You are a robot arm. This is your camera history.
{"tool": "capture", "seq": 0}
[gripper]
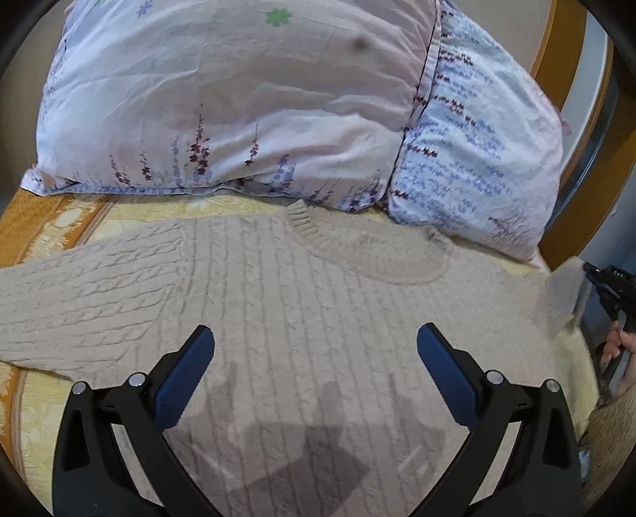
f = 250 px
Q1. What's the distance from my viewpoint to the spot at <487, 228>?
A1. About 305 millimeters.

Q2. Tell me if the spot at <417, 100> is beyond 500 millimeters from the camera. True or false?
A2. False

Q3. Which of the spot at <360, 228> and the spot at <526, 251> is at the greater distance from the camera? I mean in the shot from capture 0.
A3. The spot at <526, 251>.

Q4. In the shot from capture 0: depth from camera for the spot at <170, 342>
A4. I'd say 136 millimeters.

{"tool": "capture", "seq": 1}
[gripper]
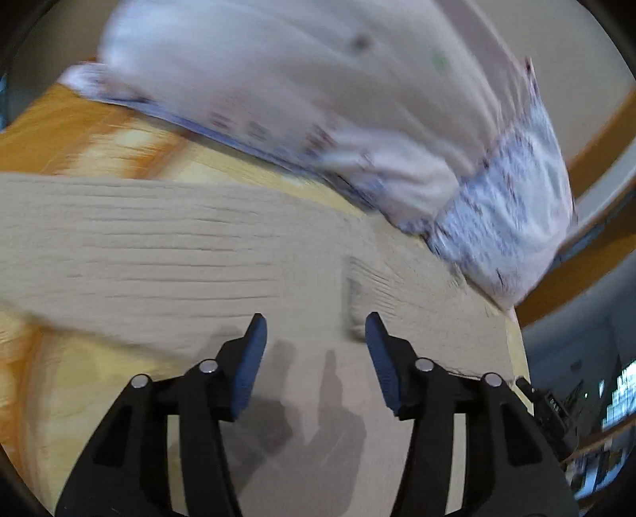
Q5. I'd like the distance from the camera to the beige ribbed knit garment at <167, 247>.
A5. Its depth is about 137 millimeters.

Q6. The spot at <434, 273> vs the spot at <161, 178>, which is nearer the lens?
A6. The spot at <161, 178> is nearer the lens.

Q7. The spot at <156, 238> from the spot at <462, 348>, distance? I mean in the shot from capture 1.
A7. Somewhere around 348 millimeters.

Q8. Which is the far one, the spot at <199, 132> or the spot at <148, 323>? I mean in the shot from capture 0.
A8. It's the spot at <199, 132>.

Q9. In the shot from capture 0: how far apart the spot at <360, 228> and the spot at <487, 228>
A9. My estimate is 212 millimeters.

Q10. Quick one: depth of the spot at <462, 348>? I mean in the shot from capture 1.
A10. 264 millimeters.

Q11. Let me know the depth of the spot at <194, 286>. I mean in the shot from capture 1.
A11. Looks like 135 millimeters.

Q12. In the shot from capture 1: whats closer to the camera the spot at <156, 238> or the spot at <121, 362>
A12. The spot at <121, 362> is closer.

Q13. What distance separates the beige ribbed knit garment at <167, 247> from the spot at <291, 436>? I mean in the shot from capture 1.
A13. They're about 139 millimeters apart.

